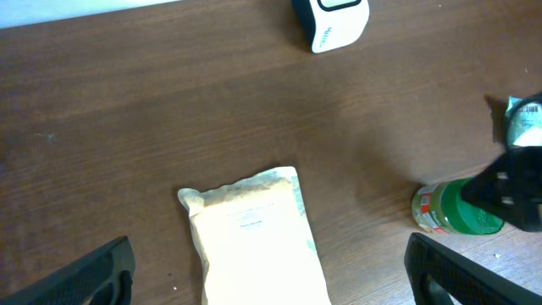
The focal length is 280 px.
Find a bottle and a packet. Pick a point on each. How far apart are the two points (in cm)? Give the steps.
Bottle: at (445, 214), depth ≈ 32.2 cm
Packet: at (249, 224), depth ≈ 32.5 cm
Difference across the image ≈ 23.1 cm
Depth difference = 32.5 − 32.2 = 0.3 cm
Straight-line distance = √(difference across the image² + depth difference²) = √(23.1² + 0.3²) = 23.1 cm
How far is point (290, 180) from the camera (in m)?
0.355
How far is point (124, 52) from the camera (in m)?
0.383
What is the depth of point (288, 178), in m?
0.356
